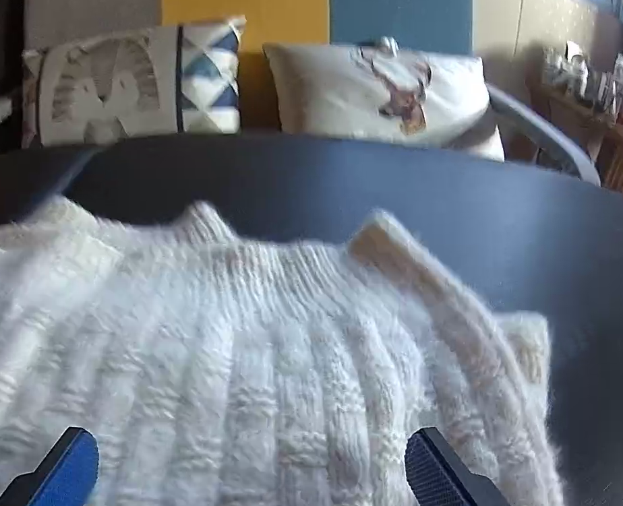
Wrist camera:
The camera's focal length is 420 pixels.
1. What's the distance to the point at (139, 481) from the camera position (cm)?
10.0
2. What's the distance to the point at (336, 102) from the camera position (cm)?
78.5
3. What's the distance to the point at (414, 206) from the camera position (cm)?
35.5
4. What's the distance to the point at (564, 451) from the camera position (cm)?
17.3
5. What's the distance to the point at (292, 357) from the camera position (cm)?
15.0
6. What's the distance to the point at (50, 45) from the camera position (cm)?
78.7
